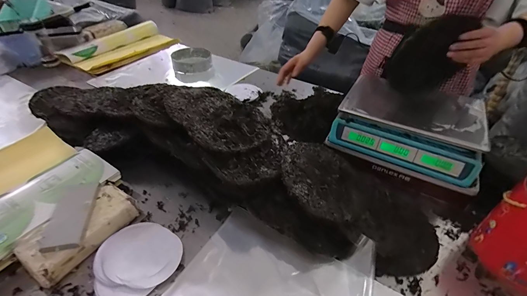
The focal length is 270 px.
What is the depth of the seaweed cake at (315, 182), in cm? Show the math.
Edge pixels: (285, 146), (354, 214)
True size ≈ 20.3 cm
Size in the image = √((354 - 285)² + (214 - 146)²) = 97 px
Distance from the camera = focal length × true size / size in the image = 270 × 20.3 / 97 = 56.5 cm
